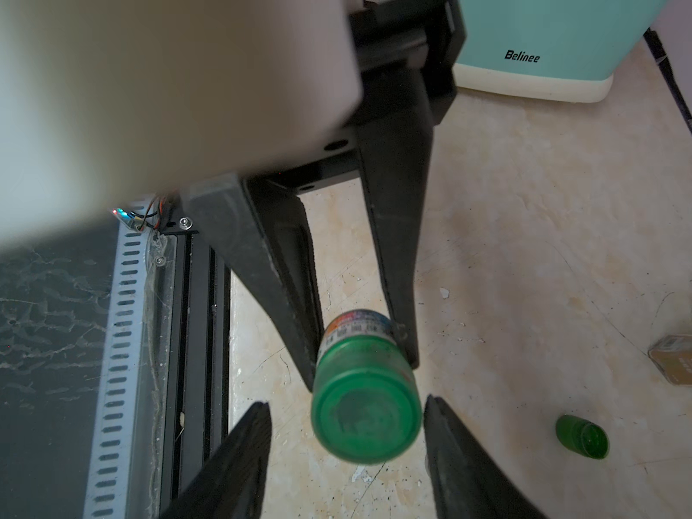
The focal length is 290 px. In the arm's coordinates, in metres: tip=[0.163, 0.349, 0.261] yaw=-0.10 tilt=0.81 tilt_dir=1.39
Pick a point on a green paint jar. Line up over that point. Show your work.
Green paint jar: pixel (366, 411)
Going straight down, the gripper lands at: (347, 415)
Gap right in the image ≈ 0.006 m
Gap up in the image ≈ 0.003 m
Image right, in the arm's axes = (cos(yaw), sin(yaw)) = (cos(-0.10), sin(-0.10)) = (0.995, -0.100)
Image up, in the arm's axes = (-sin(yaw), cos(yaw)) = (0.100, 0.995)
Move = gap right × image right + gap up × image up = 0.006 × (0.995, -0.100) + 0.003 × (0.100, 0.995) = (0.006, 0.002) m
New position = tip + move = (0.163, 0.349) + (0.006, 0.002) = (0.169, 0.351) m
Length of the move = √(0.006² + 0.002²) = 0.006 m
Lined up to begin with (within 0.02 m)? 0.006 < 0.02, so yes
